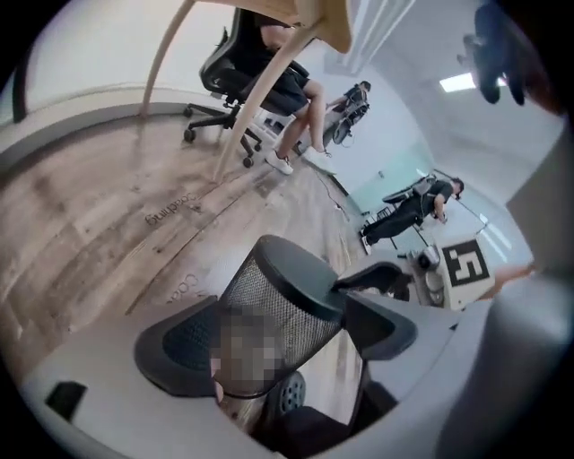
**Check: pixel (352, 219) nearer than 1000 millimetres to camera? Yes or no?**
no

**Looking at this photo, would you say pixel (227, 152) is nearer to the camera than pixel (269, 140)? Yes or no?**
yes

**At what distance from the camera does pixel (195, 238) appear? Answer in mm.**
380

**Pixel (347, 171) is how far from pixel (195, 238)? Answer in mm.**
3377

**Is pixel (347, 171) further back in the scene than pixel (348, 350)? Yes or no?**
yes

